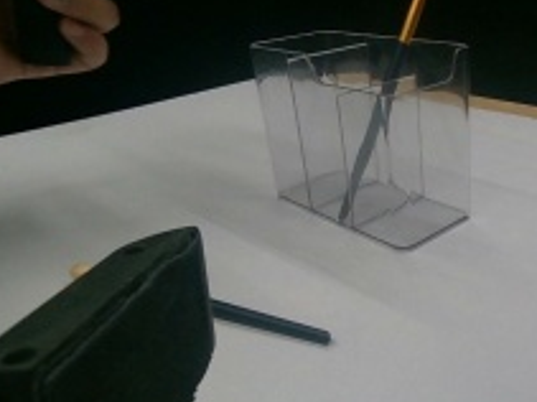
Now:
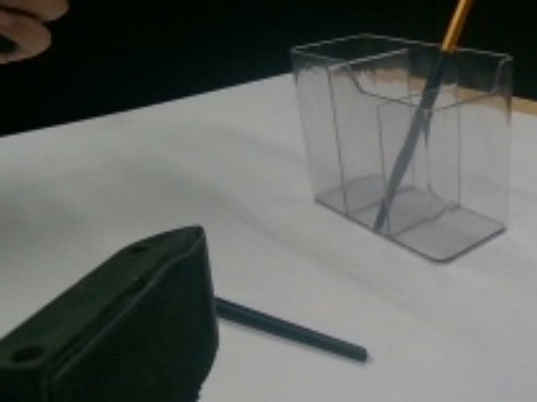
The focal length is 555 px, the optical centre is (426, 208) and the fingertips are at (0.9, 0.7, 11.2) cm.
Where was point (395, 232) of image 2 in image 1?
[359, 223]
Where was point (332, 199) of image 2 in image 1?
[296, 195]
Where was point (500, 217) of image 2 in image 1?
[462, 206]
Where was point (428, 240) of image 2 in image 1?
[391, 229]
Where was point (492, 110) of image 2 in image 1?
[450, 99]
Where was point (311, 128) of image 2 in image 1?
[273, 121]
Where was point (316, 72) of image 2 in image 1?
[275, 65]
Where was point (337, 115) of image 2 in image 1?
[297, 107]
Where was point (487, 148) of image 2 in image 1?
[447, 139]
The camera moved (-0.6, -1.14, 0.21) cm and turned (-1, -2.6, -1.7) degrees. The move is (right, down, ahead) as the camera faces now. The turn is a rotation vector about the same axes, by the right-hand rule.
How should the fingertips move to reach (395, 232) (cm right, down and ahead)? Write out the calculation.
In image 1: (359, 223)
Lens distortion: small
Corrected for the turn = (359, 223) rotated by (1, 2.6, 1.7) degrees = (384, 212)
Disparity in y = 212 - 232 = -20 px
Pixels from centre = 212 - 208 = 4 px
Depth = (focal length × move down - pixels from centre × move ahead) / disparity = (555 × (-1.14) - 4 × 0.21) / (-20) = (-632.7 - 0.84) / (-20) = -633.54 / (-20) = 31.7 cm
Right of the camera = (x - centre x) × depth / focal length = (395 - 426) × 31.7 / 555 = -1.8 cm
Down from the camera = (y - centre y) × depth / focal length = (232 - 208) × 31.7 / 555 = 1.4 cm
Offset = (right, down, depth) - fingertips = (-1.8, 1.4, 31.7) - (0.9, 0.7, 11.2) = (-2.7, 0.7, 20.5) cm
Would closing now pinch that exact spot? no
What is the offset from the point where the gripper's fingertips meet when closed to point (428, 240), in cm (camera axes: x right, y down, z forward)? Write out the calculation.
In image 1: (391, 229)
Lens distortion: small
Corrected for the turn = (391, 229) rotated by (1, 2.6, 1.7) degrees = (416, 219)
Disparity in y = 219 - 240 = -21 px
Pixels from centre = 219 - 208 = 11 px
Depth = (focal length × move down - pixels from centre × move ahead) / disparity = (555 × (-1.14) - 11 × 0.21) / (-21) = (-632.7 - 2.31) / (-21) = -635.01 / (-21) = 30.2 cm
Right of the camera = (x - centre x) × depth / focal length = (428 - 426) × 30.2 / 555 = 0.1 cm
Down from the camera = (y - centre y) × depth / focal length = (240 - 208) × 30.2 / 555 = 1.7 cm
Offset = (right, down, depth) - fingertips = (0.1, 1.7, 30.2) - (0.9, 0.7, 11.2) = (-0.8, 1.0, 19.0) cm
Would closing now pinch that exact spot? no
